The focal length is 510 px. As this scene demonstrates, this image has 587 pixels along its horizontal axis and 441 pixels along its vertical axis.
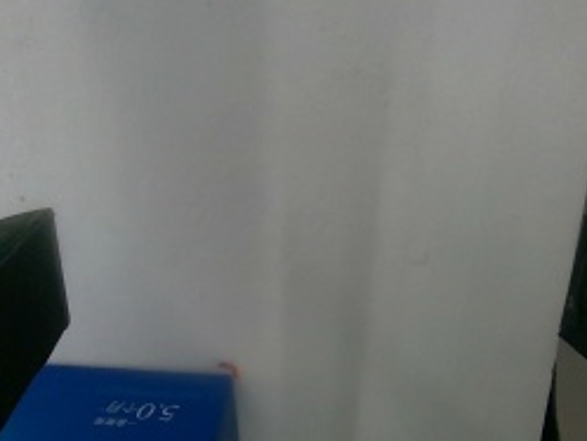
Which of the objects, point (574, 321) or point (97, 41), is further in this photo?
point (97, 41)

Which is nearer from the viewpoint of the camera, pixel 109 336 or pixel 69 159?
pixel 69 159

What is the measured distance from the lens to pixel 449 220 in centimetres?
20.8

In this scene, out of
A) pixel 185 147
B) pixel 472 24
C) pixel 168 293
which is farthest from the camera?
pixel 168 293

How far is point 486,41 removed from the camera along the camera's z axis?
183mm

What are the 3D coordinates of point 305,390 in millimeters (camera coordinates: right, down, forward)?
(5, 80, 242)

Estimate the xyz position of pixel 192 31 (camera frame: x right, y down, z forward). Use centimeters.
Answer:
(-3.8, -7.0, 18.6)

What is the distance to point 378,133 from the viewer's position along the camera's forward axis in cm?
19.7

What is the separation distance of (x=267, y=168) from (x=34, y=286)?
13.0cm

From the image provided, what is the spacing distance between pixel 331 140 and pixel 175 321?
10.9cm

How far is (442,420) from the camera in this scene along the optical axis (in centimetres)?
24.4

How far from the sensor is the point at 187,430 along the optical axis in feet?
0.671

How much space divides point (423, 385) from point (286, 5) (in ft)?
0.568

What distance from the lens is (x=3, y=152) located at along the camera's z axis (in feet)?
0.681

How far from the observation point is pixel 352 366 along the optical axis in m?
0.236

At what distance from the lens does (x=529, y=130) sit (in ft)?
0.637

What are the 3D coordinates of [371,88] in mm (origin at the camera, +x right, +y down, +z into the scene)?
(29, -49, 191)

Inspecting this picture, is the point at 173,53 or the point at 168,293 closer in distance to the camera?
the point at 173,53

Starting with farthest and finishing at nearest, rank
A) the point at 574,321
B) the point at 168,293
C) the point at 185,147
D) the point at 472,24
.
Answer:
the point at 168,293, the point at 185,147, the point at 472,24, the point at 574,321

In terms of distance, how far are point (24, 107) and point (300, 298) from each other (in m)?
0.140

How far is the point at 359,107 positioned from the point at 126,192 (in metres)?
0.102

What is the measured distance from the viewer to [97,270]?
22.5 centimetres

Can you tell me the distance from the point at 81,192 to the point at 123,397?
92 mm
